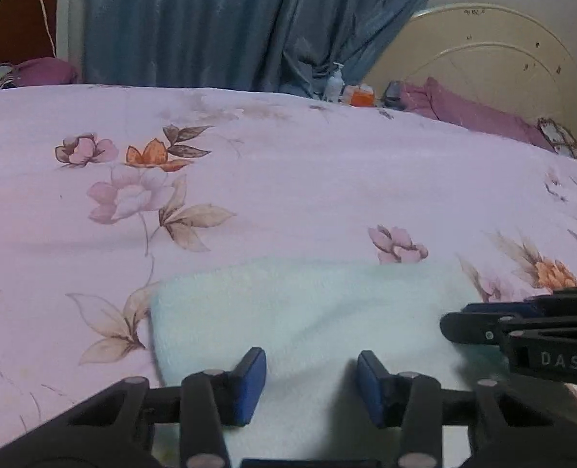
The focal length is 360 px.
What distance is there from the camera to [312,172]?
0.292 metres

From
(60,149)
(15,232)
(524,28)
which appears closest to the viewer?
(15,232)

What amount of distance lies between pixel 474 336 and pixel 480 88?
5.988 ft

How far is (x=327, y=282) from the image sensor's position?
0.177 m

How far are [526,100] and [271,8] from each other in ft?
4.769

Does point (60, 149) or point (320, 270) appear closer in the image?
point (320, 270)

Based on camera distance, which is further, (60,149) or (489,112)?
(489,112)

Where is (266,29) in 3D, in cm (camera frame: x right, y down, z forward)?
(-9.7, -78.5, 121.2)

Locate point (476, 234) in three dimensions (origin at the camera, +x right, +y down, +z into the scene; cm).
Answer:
(16.7, -0.3, 29.1)

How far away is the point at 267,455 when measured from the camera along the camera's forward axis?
11.3 cm

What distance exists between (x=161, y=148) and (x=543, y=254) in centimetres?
37.2

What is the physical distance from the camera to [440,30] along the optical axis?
1318 mm

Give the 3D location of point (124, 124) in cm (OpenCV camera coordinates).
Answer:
(-14.2, -9.8, 27.9)

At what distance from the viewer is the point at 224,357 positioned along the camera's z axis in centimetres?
14.4

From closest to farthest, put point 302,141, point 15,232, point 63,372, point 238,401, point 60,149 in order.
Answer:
1. point 238,401
2. point 63,372
3. point 15,232
4. point 60,149
5. point 302,141

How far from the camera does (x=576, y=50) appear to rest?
138.3cm

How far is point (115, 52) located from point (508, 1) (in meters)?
1.737

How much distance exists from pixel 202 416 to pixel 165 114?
29.6 cm

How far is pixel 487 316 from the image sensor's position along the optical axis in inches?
6.31

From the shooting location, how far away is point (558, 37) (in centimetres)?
133.4

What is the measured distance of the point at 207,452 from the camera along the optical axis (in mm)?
59

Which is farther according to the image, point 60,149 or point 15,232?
point 60,149

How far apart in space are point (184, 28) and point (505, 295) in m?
1.336
